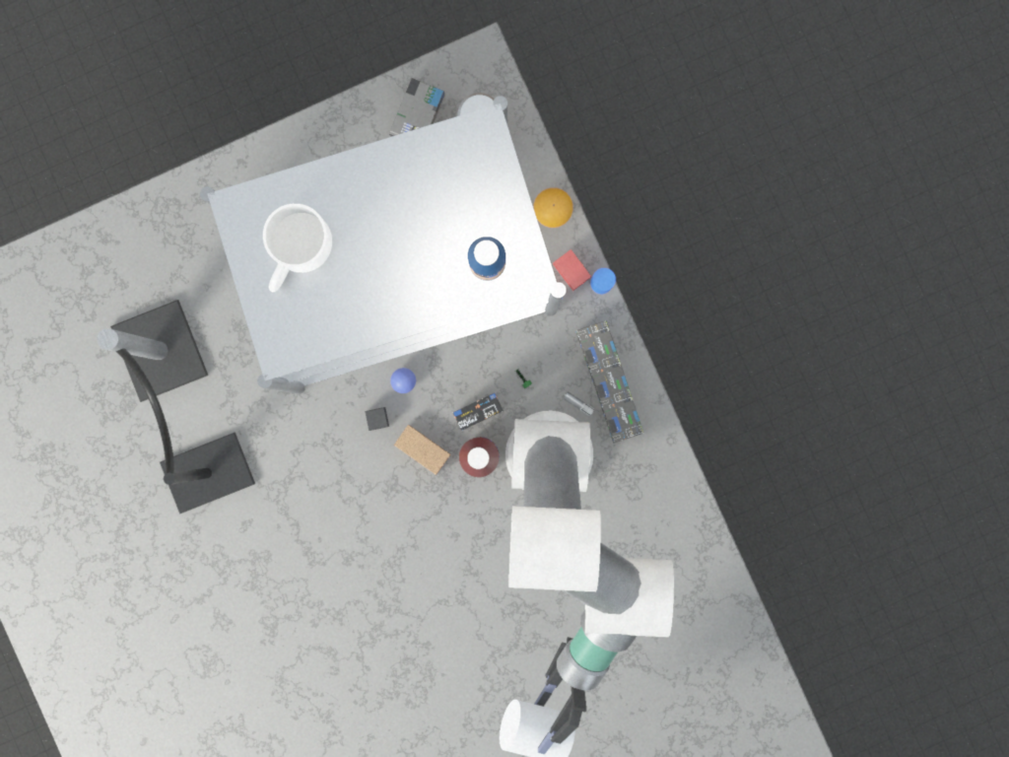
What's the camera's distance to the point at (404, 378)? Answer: ~293 cm
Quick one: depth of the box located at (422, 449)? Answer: ~294 cm
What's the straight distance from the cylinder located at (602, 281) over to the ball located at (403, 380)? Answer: ~34 cm
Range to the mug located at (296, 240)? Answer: ~255 cm
